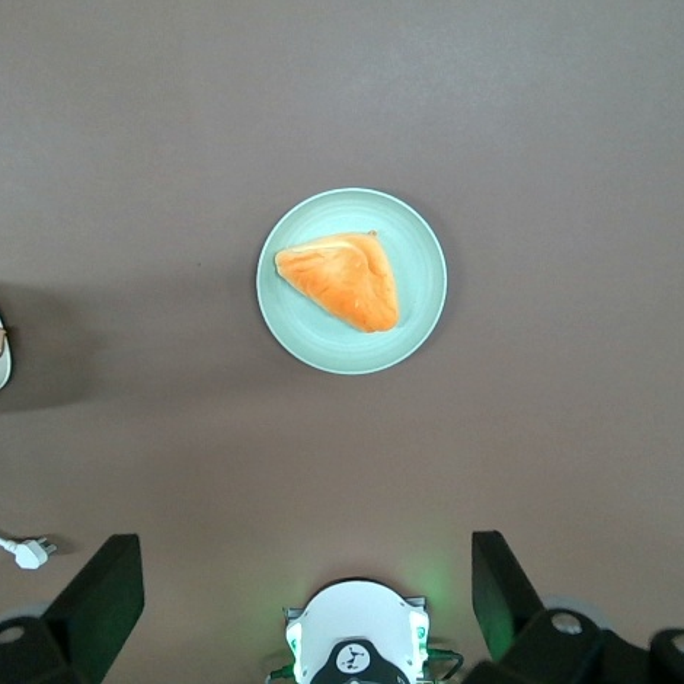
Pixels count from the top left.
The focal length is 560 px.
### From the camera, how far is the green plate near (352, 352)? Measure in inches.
roughly 24.4in

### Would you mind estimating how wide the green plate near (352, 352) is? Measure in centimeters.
roughly 20.0cm

